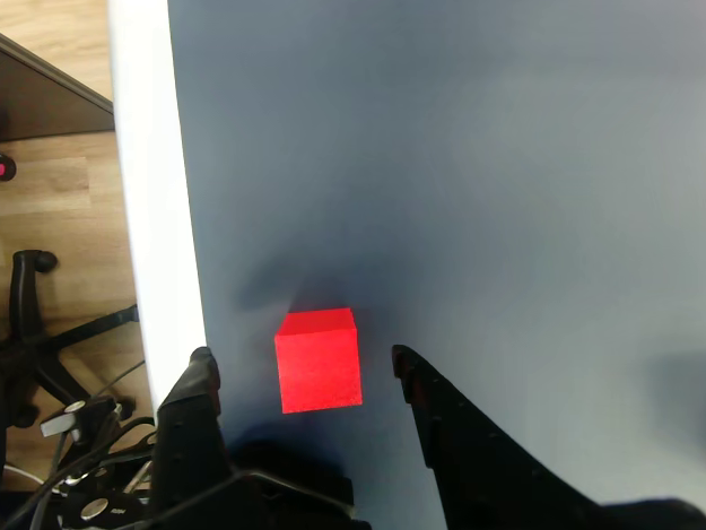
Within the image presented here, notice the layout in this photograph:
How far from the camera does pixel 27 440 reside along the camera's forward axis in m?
0.886

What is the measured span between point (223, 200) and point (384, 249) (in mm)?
98

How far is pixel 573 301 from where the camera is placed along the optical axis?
0.565ft

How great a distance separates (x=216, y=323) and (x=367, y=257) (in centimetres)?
9.9

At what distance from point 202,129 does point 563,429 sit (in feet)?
0.937

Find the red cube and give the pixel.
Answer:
(317, 359)

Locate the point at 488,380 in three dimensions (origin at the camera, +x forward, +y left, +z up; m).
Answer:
(0.176, -0.084, -0.072)

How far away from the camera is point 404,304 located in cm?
16.8

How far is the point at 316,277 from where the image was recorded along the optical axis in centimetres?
16.4

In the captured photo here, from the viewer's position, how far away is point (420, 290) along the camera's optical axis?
0.167 m

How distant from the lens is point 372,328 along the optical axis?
16.9 cm

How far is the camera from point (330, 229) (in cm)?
16.1

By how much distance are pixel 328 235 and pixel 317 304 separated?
42mm

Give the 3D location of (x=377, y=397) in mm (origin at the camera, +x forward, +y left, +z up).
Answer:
(173, -15, -82)

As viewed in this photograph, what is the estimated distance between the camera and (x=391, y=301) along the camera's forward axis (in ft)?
0.549
